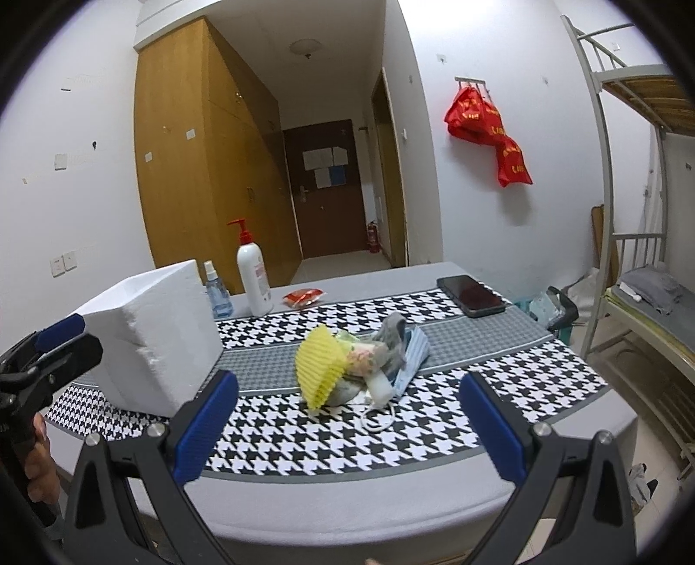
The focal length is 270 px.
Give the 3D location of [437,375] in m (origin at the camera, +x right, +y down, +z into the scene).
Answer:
(0.106, 0.094, 0.294)

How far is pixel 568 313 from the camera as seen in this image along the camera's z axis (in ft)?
3.784

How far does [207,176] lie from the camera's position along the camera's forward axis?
4.276 ft

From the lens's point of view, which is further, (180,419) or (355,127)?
(355,127)

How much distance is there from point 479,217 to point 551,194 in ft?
2.054

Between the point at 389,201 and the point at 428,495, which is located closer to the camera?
the point at 428,495

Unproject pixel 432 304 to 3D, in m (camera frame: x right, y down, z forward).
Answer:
(0.153, 0.015, 0.468)

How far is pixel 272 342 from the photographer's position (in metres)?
0.425

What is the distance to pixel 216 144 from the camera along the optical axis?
1369 millimetres

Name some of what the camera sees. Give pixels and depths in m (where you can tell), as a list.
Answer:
- table (348,500): 0.167 m
- open white foam box (151,343): 0.239 m
- white pump bottle (253,278): 0.495 m
- grey cloth (393,337): 0.297 m
- yellow foam net sleeve (321,363)
- blue face mask (413,357): 0.294 m

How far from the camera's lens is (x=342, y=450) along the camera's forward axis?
0.713ft

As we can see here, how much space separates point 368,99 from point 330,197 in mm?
1579

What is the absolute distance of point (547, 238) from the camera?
54.20 inches

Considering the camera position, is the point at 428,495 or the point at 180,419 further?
the point at 428,495

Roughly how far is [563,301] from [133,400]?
188.9 cm

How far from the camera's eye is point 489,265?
1.445 m

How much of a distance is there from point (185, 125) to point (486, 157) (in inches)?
70.81

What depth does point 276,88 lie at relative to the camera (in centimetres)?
266.3
